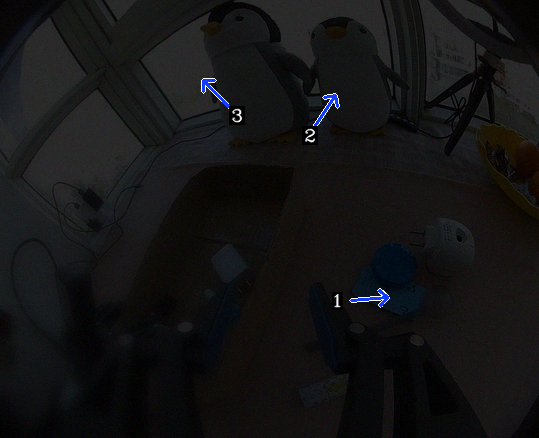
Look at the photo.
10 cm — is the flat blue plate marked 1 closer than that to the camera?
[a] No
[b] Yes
a
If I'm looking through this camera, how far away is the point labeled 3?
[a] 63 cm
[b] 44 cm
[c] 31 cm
b
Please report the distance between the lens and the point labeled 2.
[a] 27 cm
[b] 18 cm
a
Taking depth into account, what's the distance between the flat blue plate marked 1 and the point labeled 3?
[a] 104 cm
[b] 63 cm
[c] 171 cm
b
